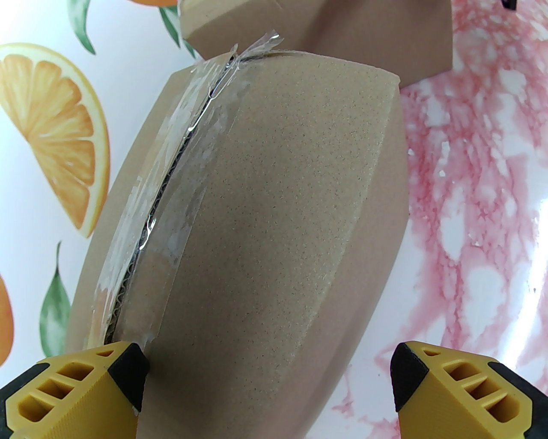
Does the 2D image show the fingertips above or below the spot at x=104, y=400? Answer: In the 2D image, the fingertips are above the spot at x=104, y=400.
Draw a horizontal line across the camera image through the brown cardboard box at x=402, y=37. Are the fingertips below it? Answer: Yes.
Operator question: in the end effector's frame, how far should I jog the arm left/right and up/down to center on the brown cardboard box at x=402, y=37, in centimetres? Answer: It's 13.4 centimetres right and 13.9 centimetres up.
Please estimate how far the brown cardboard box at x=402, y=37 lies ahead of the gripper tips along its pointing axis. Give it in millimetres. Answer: Still 178 millimetres.
